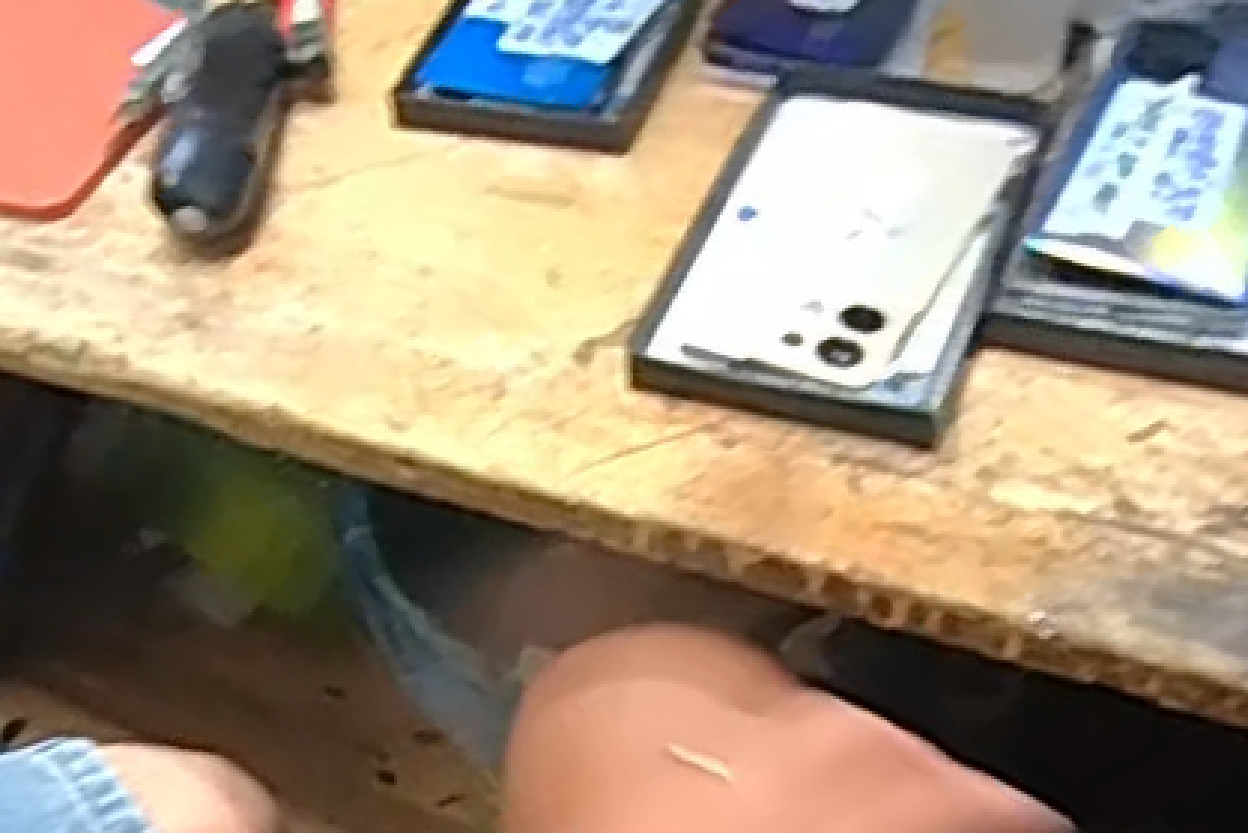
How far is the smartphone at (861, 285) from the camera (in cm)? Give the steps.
Opposite edges: (895, 80), (780, 418)
Physical span parallel to the image plane ≈ 12.8 cm
Span in pixels = sqrt((895 - 780)^2 + (418 - 80)^2) = 357 px
Focal length ≈ 1700 px
Depth = focal length * physical span / span in pixels = 1700 * 12.8 / 357 = 61.0 cm
